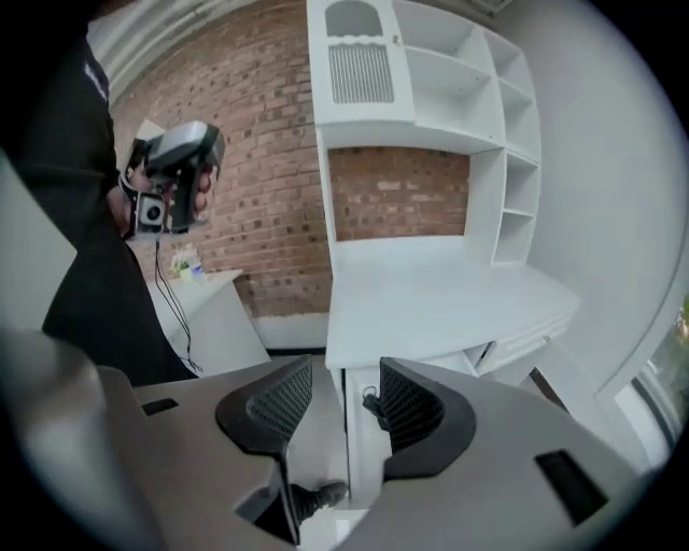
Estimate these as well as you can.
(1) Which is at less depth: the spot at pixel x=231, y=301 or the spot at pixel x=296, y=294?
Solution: the spot at pixel x=231, y=301
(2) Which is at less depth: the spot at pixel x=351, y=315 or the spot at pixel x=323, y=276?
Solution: the spot at pixel x=351, y=315
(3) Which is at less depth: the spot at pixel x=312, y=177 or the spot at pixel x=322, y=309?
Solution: the spot at pixel x=312, y=177
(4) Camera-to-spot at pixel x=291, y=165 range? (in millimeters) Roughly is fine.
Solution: 668 millimeters
